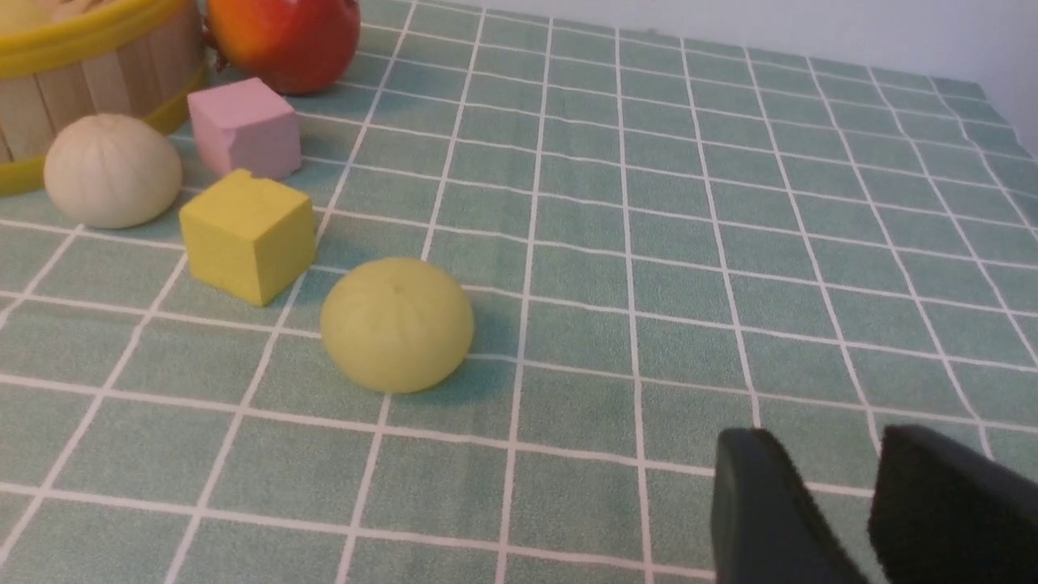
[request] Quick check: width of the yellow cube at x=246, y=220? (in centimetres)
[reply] 5.4 cm
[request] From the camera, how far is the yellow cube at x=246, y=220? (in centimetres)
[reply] 28.2 cm
